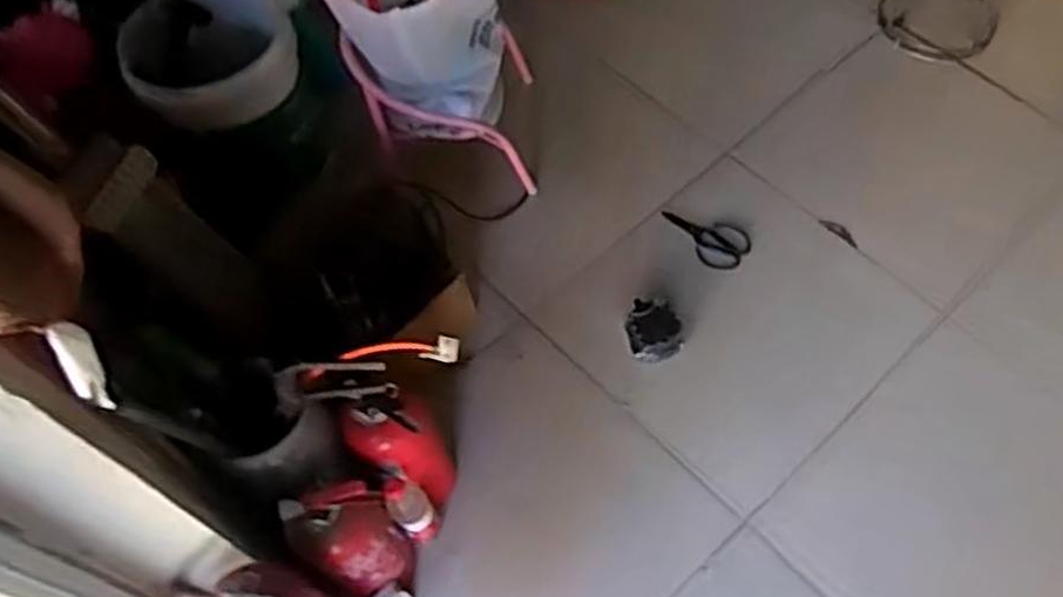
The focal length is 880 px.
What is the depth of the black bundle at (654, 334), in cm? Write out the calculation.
Edges: (654, 296), (654, 363)
Real size ~ 13.0 cm
Size in pixels = 363 - 296 = 67 px
Distance = focal length * real size / size in pixels = 880 * 13.0 / 67 = 170.7 cm
